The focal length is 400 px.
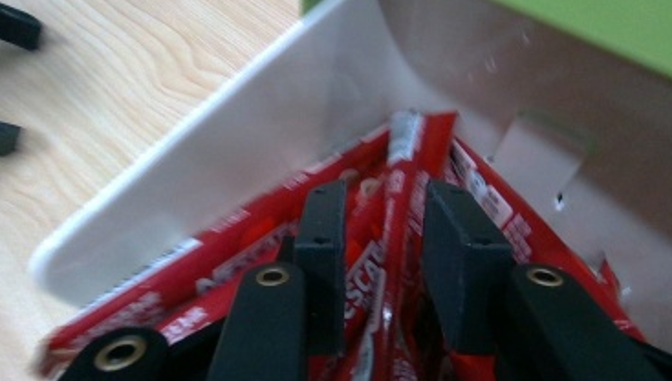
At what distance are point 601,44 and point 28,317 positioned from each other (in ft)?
0.799

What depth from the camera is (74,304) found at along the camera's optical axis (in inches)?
3.61

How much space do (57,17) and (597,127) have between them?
1.175 ft

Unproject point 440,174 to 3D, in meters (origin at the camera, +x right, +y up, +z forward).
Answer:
(0.037, 0.005, 0.140)

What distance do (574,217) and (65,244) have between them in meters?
0.165

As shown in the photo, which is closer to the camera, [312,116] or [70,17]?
[312,116]

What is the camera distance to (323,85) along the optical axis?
12.6cm

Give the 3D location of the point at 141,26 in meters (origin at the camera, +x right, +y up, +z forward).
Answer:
(-0.140, 0.118, 0.290)

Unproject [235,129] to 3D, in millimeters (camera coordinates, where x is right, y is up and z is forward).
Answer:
(-27, 16, 107)

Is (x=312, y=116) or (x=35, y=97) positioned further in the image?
(x=35, y=97)

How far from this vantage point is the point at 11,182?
0.228 m

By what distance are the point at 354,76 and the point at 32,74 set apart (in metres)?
0.255

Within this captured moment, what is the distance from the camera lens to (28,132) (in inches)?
9.68

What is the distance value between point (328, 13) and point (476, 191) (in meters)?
0.075

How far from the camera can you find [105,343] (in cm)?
5.9

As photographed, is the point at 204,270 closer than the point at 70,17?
Yes

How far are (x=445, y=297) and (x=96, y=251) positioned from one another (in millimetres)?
78

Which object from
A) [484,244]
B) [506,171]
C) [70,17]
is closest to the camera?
[484,244]

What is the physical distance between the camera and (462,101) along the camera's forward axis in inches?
5.86

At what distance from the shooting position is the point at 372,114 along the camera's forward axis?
158mm

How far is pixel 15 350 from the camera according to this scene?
18.1cm

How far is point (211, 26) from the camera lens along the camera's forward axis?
285 mm

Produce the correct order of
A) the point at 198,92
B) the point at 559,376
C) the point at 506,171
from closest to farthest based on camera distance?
the point at 559,376
the point at 506,171
the point at 198,92
